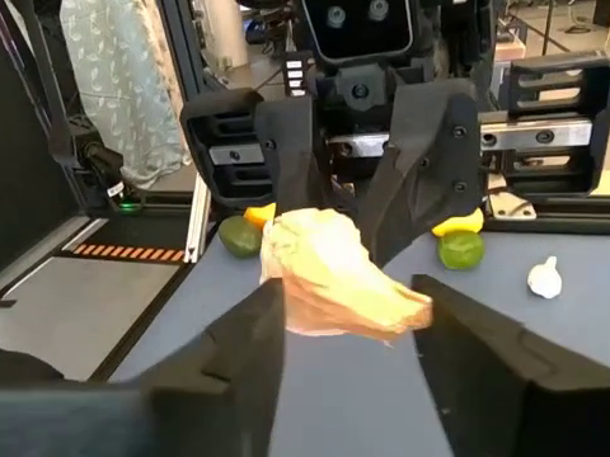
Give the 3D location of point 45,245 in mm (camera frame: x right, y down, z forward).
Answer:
(-1536, 102, 2414)

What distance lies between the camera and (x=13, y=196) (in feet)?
7.403

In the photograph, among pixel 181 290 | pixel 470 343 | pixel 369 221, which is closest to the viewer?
pixel 470 343

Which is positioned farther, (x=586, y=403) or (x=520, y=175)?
(x=520, y=175)

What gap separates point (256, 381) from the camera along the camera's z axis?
72 millimetres

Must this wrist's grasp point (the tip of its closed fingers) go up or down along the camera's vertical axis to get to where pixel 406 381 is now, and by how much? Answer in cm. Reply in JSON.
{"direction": "down", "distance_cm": 12.0}

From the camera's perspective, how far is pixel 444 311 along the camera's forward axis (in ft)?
0.278

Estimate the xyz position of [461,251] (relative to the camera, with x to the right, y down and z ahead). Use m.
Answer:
(0.181, 0.027, 0.478)

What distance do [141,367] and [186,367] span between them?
41.8 cm

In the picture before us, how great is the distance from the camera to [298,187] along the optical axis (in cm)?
15.6

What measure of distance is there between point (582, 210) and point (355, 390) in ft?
1.305

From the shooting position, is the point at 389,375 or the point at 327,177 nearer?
the point at 327,177

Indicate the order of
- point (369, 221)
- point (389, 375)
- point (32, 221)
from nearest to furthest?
point (369, 221), point (389, 375), point (32, 221)

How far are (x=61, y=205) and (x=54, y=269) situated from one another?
0.588m

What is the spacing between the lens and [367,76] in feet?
0.590

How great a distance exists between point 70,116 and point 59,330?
56.26 inches

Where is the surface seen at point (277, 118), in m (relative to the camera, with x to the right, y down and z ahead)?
(-0.012, -0.047, 0.177)

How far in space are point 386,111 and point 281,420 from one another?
28.3 cm

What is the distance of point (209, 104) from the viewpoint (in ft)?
0.637

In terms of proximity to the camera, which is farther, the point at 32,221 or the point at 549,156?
the point at 32,221

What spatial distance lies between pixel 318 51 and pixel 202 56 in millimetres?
404

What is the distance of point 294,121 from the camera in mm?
173

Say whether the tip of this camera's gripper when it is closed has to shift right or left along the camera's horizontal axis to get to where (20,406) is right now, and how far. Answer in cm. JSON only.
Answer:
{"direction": "left", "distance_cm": 3.4}

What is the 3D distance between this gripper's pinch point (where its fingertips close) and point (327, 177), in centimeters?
8.4

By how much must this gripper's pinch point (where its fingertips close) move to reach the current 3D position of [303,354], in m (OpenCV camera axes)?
(-0.012, 0.109, 0.307)

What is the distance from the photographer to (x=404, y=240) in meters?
0.145

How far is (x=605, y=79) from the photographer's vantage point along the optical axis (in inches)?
5.87
